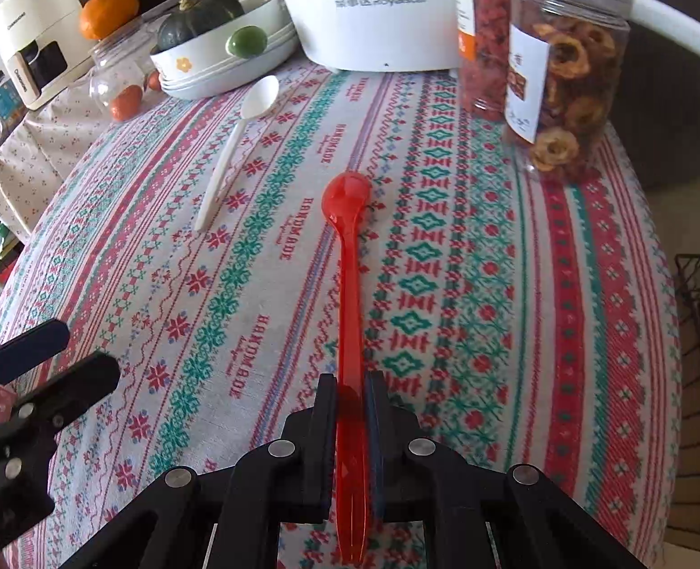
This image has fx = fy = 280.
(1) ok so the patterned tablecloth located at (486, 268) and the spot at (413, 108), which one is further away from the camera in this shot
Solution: spot at (413, 108)
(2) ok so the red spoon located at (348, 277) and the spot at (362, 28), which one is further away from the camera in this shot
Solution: spot at (362, 28)
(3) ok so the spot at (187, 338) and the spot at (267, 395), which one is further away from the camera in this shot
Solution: spot at (187, 338)
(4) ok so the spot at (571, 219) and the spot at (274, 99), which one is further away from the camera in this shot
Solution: spot at (274, 99)
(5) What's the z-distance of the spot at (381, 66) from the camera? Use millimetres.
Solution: 221
